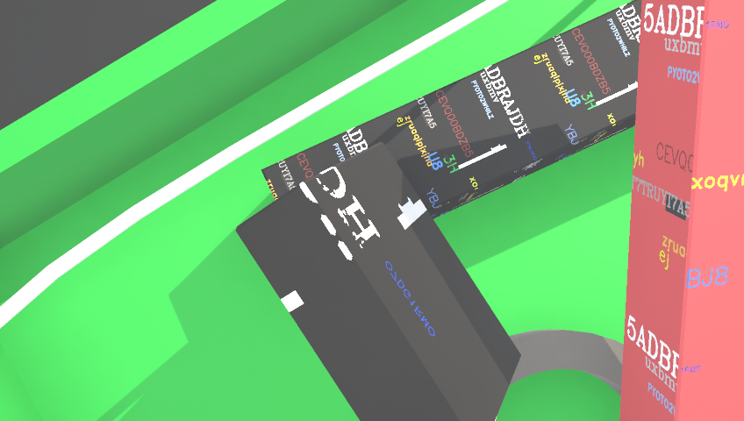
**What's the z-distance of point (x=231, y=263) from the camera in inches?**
About 13.7 in.

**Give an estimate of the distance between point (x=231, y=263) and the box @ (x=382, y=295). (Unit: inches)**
About 5.1 in.

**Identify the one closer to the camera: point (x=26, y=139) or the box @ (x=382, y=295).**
The box @ (x=382, y=295).

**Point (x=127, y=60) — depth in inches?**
About 11.2 in.

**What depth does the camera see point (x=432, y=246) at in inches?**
About 11.1 in.

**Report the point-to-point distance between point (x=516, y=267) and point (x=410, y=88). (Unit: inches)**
About 3.4 in.

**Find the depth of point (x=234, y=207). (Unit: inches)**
About 13.8 in.

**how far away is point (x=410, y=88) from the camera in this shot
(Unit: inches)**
About 14.0 in.

